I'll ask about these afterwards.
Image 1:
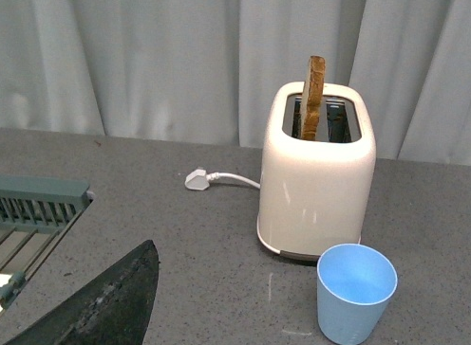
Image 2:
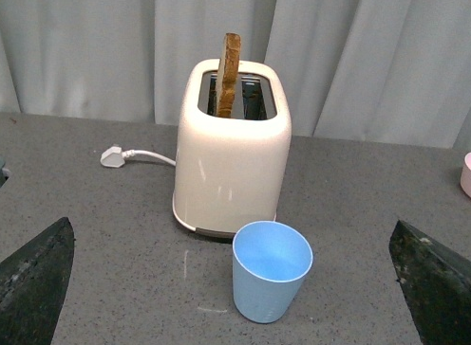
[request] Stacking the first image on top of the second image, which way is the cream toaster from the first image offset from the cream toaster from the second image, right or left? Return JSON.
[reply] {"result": "right"}
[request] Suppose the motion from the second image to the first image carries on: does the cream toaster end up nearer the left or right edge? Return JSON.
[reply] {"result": "right"}
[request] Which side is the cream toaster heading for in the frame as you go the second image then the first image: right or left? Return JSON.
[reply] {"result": "right"}
